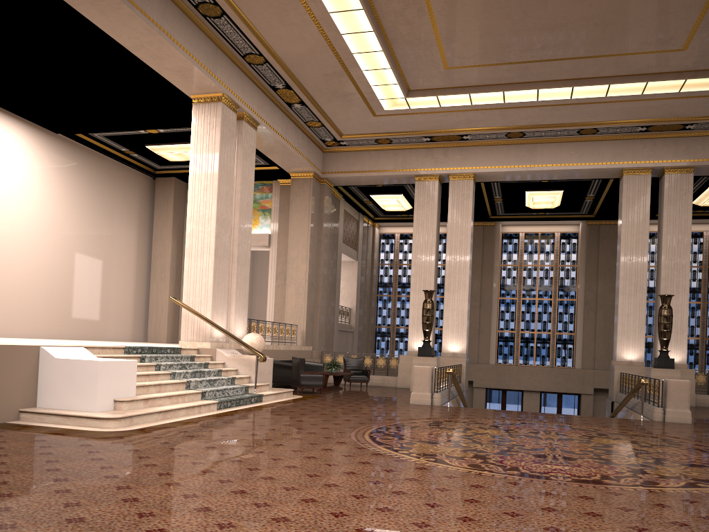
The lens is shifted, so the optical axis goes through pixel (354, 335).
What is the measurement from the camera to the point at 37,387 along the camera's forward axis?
8.08 metres

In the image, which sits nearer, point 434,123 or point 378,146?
point 434,123

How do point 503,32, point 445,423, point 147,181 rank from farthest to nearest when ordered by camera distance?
point 147,181
point 503,32
point 445,423

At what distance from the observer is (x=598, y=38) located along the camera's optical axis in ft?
39.5

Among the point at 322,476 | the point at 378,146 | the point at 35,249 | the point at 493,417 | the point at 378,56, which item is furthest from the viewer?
the point at 378,146

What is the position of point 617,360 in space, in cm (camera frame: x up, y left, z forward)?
(-67, -719, 1664)

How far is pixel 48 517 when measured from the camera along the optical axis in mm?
3776

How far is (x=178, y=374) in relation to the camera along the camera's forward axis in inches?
413

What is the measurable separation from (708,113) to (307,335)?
12079 millimetres

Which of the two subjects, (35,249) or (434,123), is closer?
(35,249)

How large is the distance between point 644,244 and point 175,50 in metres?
12.7

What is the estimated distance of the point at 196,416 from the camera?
902 cm

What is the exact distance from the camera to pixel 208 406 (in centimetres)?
970

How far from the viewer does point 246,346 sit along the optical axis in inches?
467

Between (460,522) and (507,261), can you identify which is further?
(507,261)

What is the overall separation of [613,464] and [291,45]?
10.4 m

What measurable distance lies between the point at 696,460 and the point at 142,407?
7144mm

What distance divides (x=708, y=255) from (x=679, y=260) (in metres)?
7.89

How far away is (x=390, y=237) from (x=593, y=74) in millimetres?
13110

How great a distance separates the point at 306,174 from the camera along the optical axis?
60.6 ft

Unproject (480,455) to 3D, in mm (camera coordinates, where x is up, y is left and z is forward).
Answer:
(-1338, -1417, 6841)

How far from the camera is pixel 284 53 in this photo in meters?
13.0

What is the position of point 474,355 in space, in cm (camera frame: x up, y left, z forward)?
(-75, -478, 2427)
